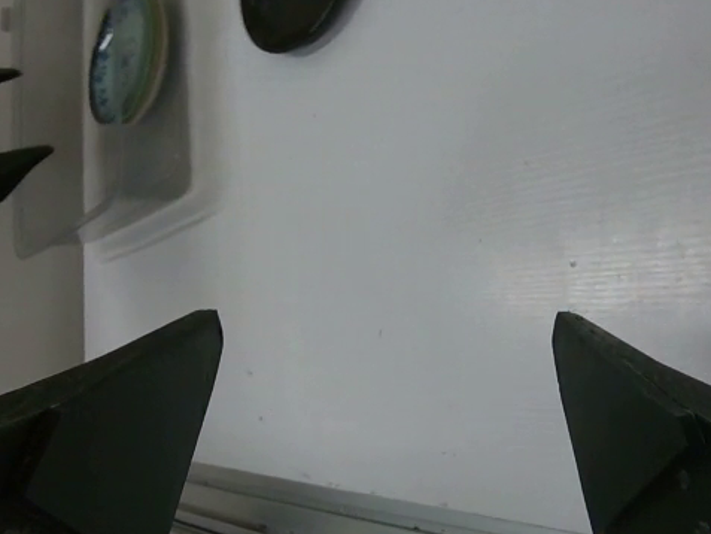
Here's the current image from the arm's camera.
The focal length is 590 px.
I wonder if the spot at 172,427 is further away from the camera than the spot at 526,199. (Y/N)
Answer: N.
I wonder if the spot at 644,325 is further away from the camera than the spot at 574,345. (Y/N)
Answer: Y.
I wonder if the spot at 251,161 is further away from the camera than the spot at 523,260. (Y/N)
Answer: Y.
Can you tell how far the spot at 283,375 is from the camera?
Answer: About 47.6 cm.
